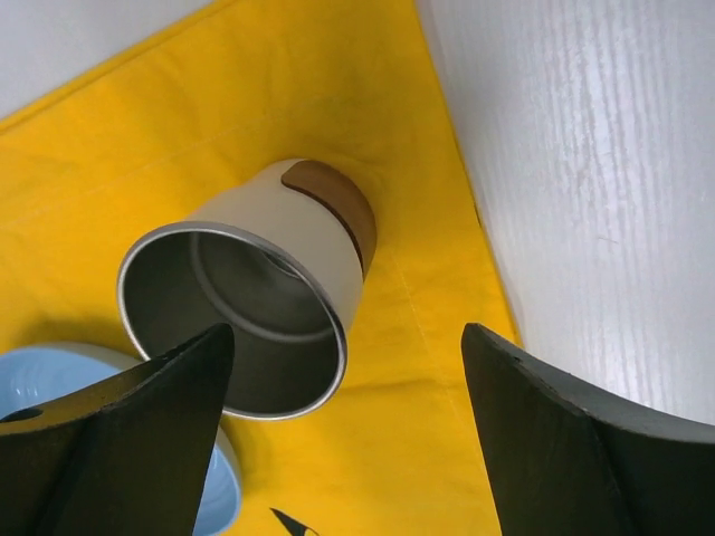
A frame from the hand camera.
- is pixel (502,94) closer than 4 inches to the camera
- No.
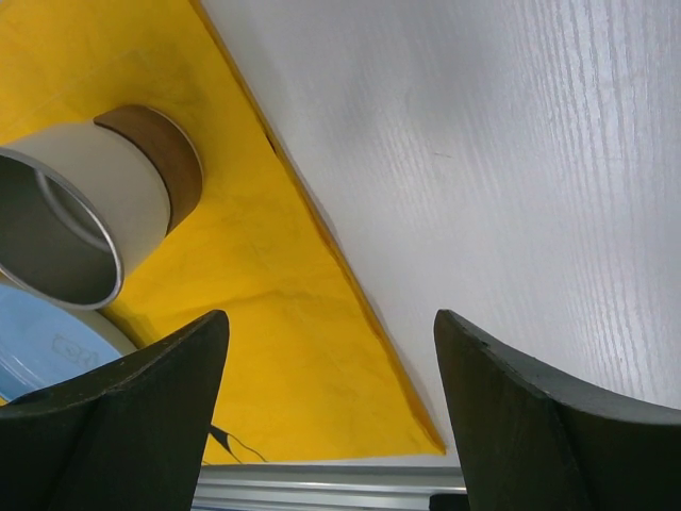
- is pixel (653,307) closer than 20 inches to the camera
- Yes.
